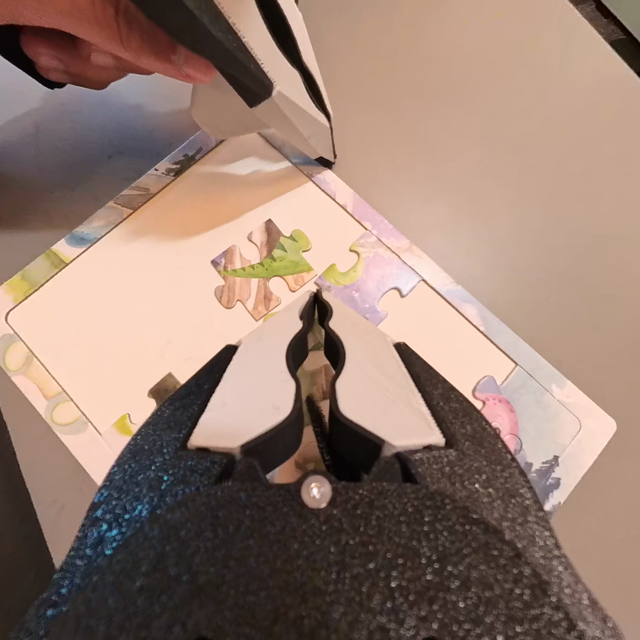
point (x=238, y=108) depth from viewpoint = 5.2 inches
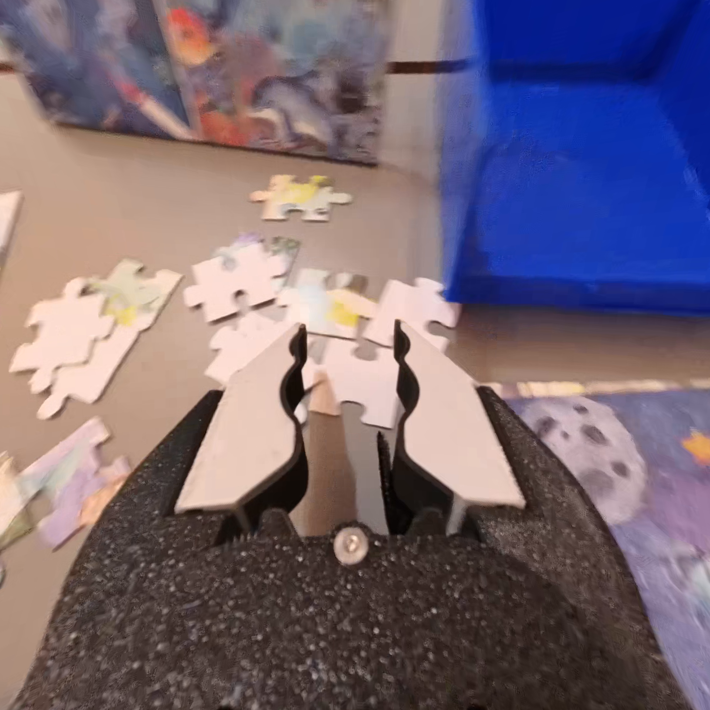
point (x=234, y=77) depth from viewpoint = 8.4 inches
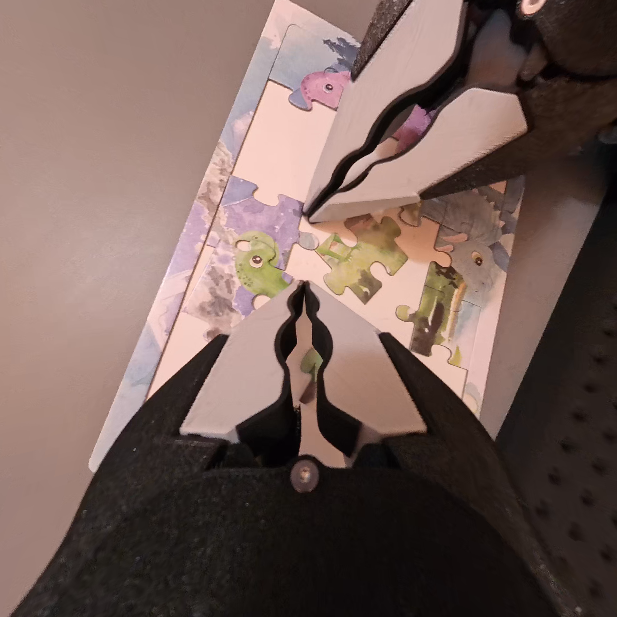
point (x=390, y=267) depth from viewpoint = 6.8 inches
